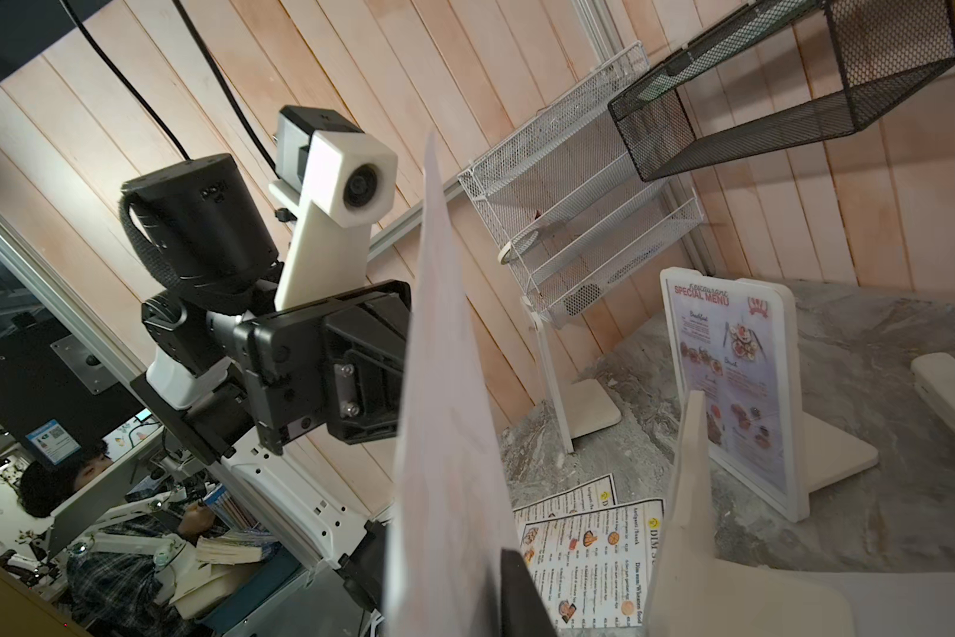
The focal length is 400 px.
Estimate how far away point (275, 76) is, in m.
0.686
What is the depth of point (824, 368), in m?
0.488
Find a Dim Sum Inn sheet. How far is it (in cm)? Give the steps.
Location: (588, 553)
Edge pixels: (589, 512), (609, 626)
Size in pixels = sqrt((609 - 589)^2 + (626 - 512)^2) = 116 px
Physical size: about 13.2 cm
Depth = focal length * physical size / size in pixels = 400 * 13.2 / 116 = 45.5 cm
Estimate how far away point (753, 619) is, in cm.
33.8
